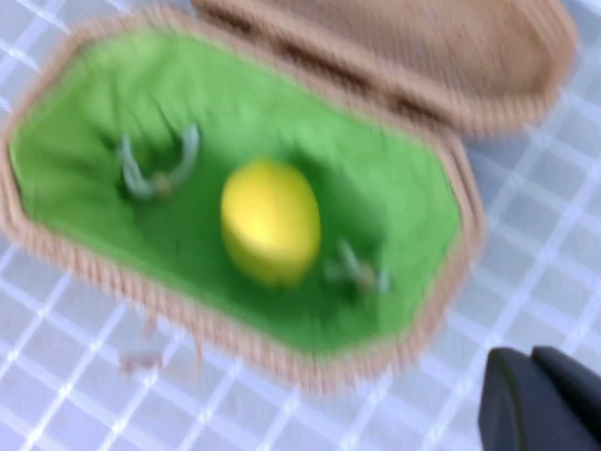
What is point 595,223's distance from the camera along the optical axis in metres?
0.428

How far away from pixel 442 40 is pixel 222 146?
19.0cm

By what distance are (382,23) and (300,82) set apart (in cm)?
16.4

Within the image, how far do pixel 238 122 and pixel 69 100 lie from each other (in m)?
0.110

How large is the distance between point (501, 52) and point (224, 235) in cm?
24.7

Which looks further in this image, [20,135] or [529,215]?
[529,215]

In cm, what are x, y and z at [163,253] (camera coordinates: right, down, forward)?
(-9.4, 1.1, 39.8)

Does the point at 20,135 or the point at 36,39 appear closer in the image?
the point at 20,135

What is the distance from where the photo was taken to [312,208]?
35.8cm

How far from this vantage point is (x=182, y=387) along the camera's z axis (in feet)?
1.353

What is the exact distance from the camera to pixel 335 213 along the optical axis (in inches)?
15.52

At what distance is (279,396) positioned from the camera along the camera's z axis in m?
0.413

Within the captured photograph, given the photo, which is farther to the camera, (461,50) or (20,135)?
(461,50)

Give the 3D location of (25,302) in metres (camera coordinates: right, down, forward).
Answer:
(-0.200, 0.047, 0.421)

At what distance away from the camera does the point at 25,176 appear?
1.033 feet

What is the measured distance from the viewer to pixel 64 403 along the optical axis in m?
0.410

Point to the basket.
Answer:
[413, 339]

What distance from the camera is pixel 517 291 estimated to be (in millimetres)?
424
